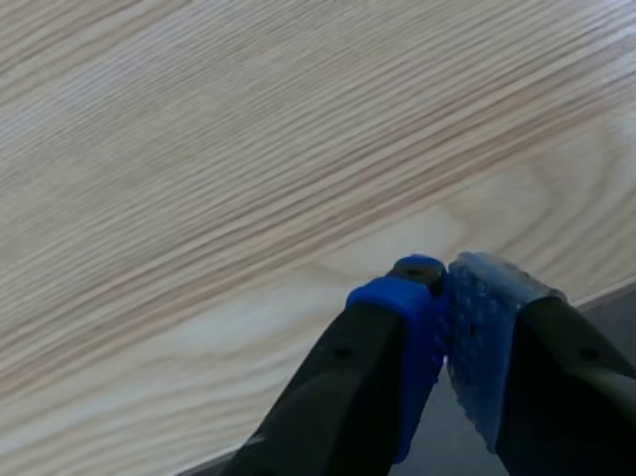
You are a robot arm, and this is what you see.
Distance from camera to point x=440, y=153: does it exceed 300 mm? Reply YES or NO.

NO

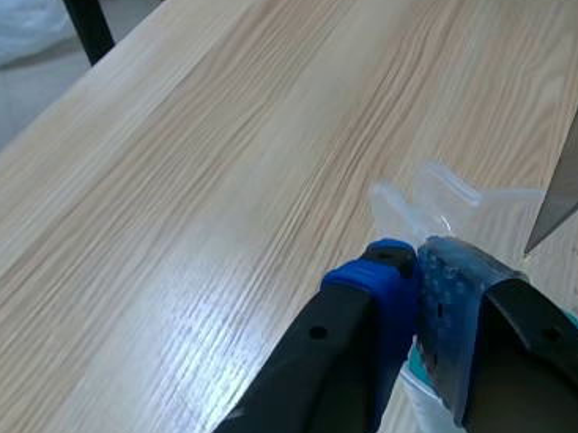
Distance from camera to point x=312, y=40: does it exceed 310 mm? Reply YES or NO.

YES

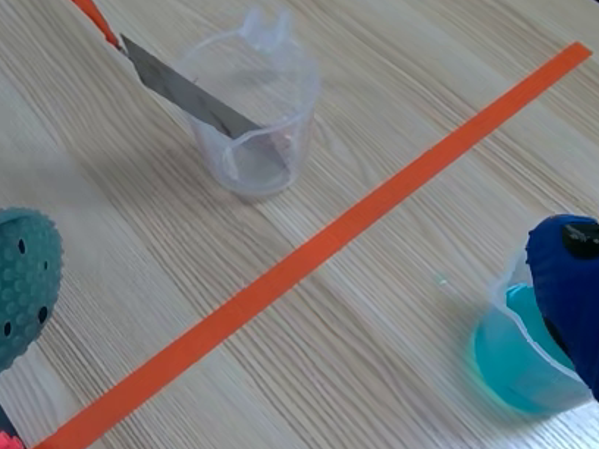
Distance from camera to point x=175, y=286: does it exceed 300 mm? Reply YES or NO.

YES

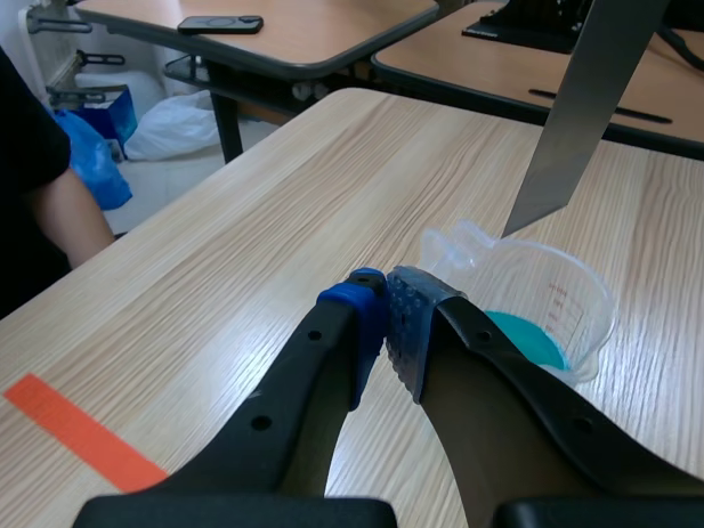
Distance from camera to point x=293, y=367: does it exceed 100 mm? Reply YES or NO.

NO

